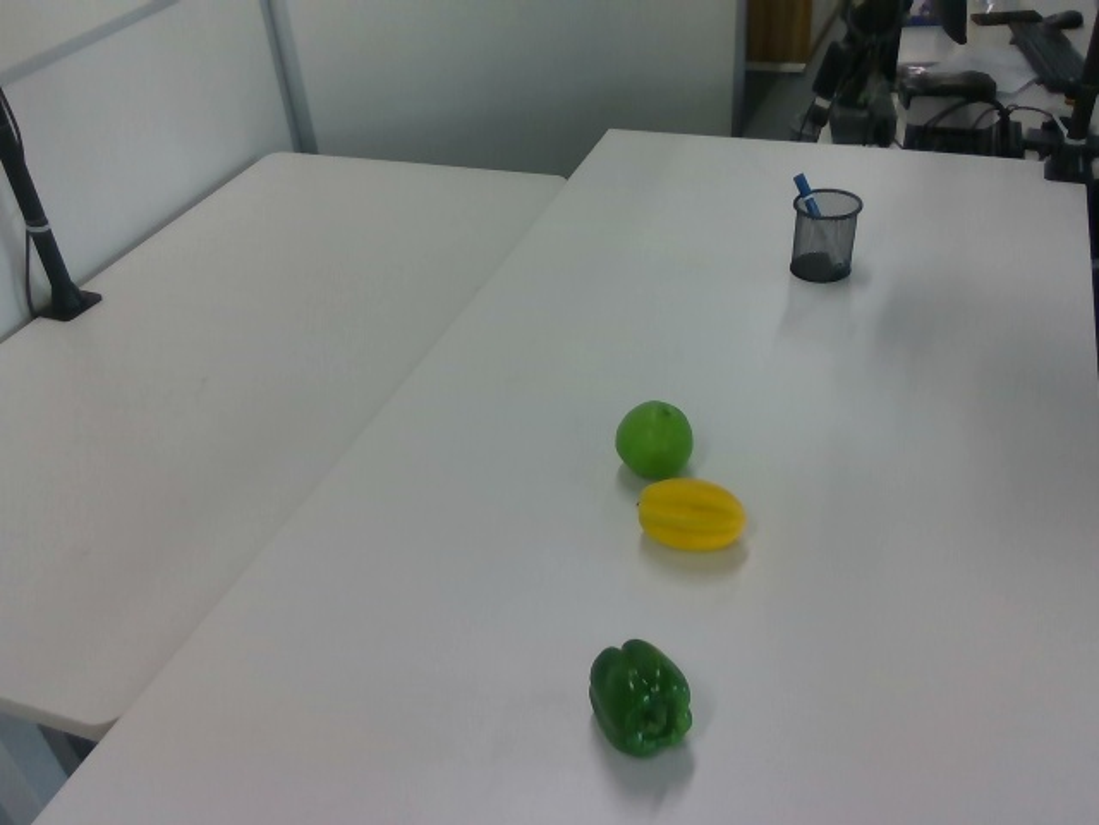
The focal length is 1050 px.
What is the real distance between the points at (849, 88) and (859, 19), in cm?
13.9
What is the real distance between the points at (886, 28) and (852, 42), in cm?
3.9
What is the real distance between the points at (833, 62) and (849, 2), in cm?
6.8
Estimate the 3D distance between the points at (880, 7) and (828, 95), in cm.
10.4
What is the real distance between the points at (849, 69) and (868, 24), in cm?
6.0
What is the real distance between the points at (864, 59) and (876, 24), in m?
0.05
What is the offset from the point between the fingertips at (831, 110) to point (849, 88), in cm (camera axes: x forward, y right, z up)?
1.8, 2.6, 3.3
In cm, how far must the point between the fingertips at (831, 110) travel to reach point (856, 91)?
4.6
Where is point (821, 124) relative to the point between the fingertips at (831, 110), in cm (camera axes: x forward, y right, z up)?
-3.6, -2.2, -2.7
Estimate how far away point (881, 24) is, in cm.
116.3
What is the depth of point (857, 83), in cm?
129.0
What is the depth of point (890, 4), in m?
1.15
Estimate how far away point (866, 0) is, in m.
1.16
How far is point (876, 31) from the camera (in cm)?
117.0
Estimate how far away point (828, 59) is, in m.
1.18
